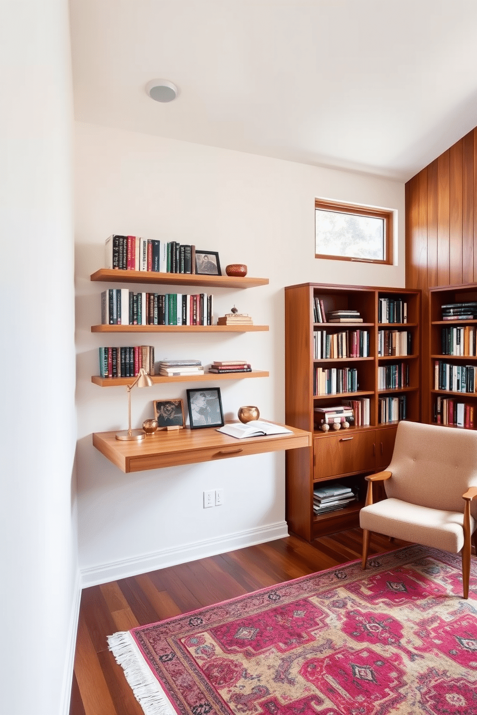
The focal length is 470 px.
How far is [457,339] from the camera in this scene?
3736mm

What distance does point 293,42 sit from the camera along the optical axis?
2494mm

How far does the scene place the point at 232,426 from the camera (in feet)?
9.70

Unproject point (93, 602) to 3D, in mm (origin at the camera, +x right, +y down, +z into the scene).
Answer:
(-792, 1339, 2592)

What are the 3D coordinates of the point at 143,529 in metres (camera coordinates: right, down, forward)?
(-0.59, 1.07, 2.96)

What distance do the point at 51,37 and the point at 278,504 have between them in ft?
10.0

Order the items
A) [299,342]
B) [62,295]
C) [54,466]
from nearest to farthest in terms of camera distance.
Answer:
[54,466], [62,295], [299,342]

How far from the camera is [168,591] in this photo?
2705 mm

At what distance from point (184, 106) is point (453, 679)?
3168 millimetres

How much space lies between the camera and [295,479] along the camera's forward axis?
137 inches

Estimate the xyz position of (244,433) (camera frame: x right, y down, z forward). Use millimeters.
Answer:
(32, 443, 2775)

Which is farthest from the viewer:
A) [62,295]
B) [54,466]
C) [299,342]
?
[299,342]

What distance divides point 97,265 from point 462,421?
2913 mm

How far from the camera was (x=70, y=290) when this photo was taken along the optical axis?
7.57 ft

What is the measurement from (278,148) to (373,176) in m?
1.04

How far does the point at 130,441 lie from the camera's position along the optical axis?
8.66 ft

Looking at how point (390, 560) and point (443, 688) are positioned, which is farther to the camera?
point (390, 560)

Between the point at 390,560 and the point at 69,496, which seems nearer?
the point at 69,496

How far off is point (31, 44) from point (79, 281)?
1812 millimetres

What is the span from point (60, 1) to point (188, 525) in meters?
2.77

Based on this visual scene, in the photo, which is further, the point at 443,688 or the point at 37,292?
the point at 443,688

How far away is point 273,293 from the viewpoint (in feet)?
11.4

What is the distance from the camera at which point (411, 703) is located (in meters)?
1.85
